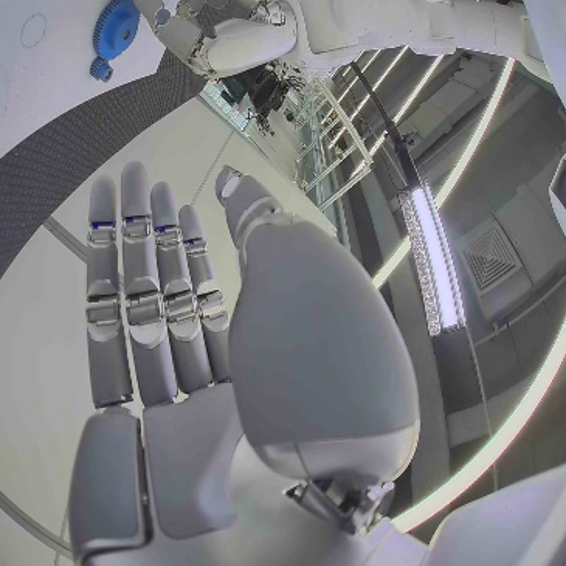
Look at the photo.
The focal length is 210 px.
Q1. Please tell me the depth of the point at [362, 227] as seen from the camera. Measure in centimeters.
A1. 242.5 cm

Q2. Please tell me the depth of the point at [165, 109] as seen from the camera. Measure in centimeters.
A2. 38.9 cm

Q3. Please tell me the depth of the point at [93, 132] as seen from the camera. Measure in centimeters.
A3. 18.0 cm

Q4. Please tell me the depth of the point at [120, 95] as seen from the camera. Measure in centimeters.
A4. 18.8 cm

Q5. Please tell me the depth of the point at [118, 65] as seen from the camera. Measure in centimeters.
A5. 14.5 cm

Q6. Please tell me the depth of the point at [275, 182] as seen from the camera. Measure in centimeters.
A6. 110.9 cm

